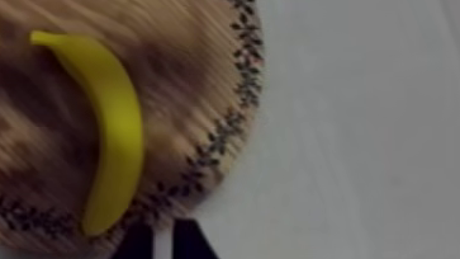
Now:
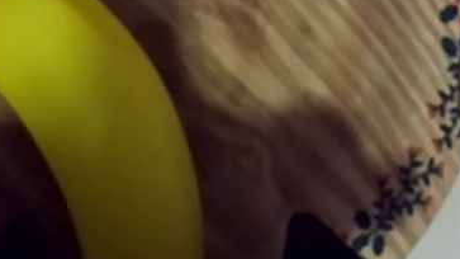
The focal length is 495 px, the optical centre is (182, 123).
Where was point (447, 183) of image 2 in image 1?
[250, 122]
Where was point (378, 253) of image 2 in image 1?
[222, 154]
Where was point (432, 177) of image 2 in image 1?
[242, 119]
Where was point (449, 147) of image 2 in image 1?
[247, 106]
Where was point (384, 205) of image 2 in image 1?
[220, 130]
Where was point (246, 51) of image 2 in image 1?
[156, 69]
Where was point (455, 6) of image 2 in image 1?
[241, 49]
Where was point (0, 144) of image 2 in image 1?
[63, 103]
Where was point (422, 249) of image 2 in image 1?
[251, 163]
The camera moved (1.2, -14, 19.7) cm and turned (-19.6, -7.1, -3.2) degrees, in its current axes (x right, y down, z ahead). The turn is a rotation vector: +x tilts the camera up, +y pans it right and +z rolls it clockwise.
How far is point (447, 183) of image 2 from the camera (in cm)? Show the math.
In image 1: (250, 122)
Lens distortion: too large to triangulate
Depth: about 14.5 cm
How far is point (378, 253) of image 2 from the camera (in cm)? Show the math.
In image 1: (222, 154)
Lens distortion: too large to triangulate
Depth: about 14.8 cm
